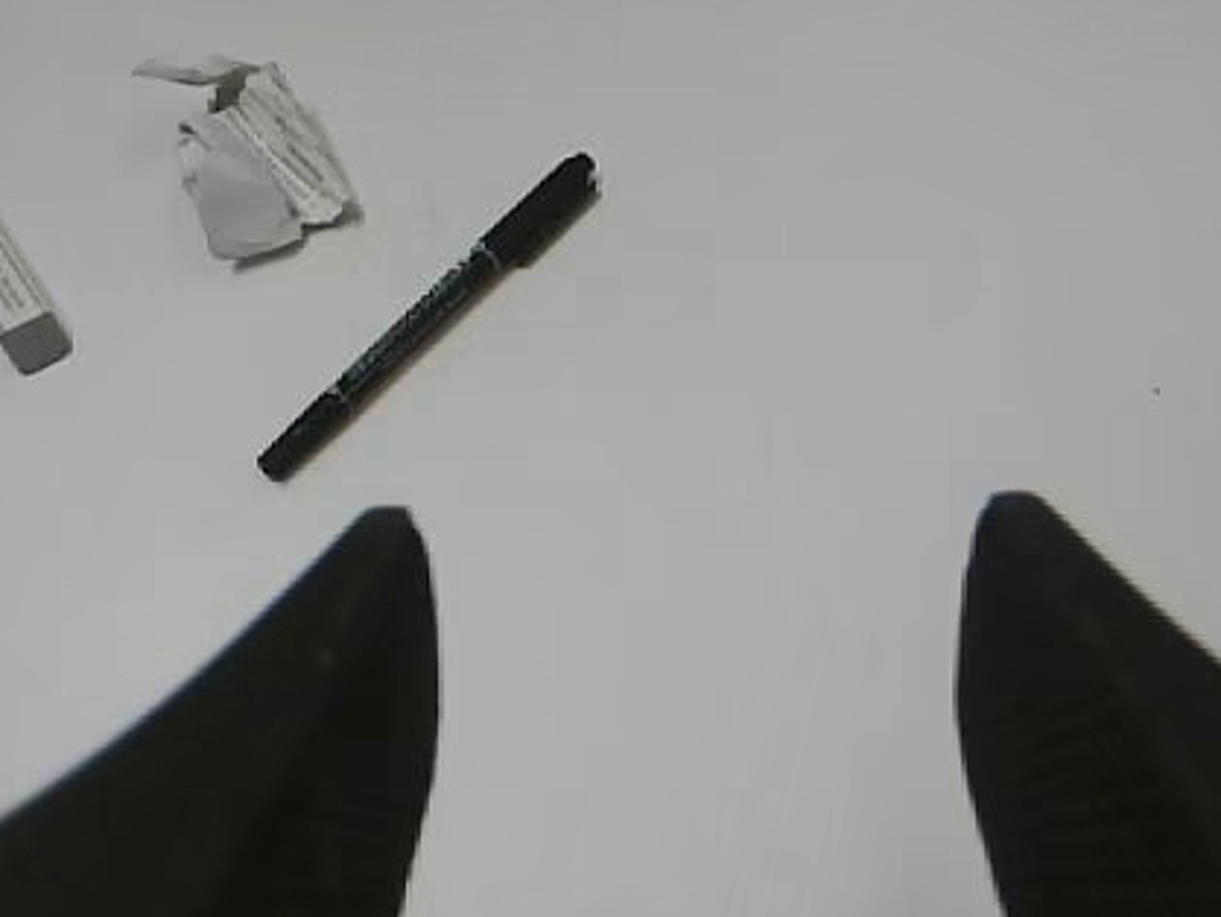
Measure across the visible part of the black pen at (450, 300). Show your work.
Actual size ≈ 13.5 cm
Endpoints: (265, 473), (595, 167)
Size in the image = √((595 - 265)² + (473 - 167)²) = 450 px
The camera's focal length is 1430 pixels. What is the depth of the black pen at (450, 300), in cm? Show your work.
Depth = focal length × actual size / size in the image = 1430 × 13.5 / 450 = 42.9 cm
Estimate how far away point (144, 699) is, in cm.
34.7
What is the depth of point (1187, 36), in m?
0.499
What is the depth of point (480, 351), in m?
0.411
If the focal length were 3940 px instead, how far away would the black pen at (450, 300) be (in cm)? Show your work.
Depth = focal length × actual size / size in the image = 3940 × 13.5 / 450 = 118.2 cm
